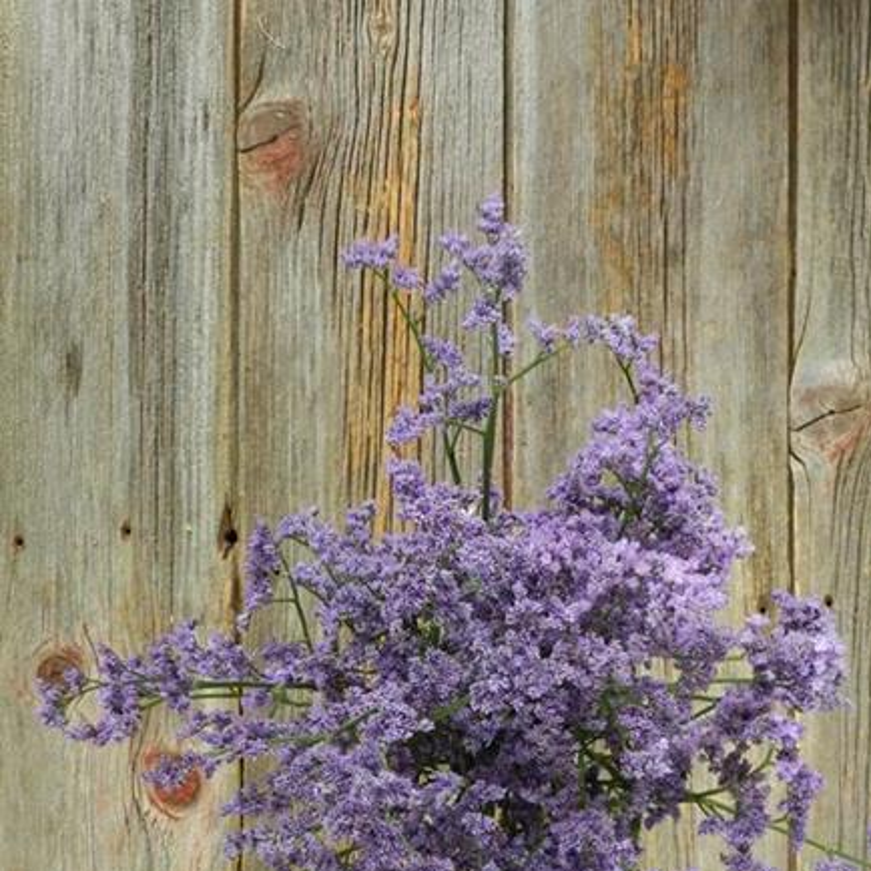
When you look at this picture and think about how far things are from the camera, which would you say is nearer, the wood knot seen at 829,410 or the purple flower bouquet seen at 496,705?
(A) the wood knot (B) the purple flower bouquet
B
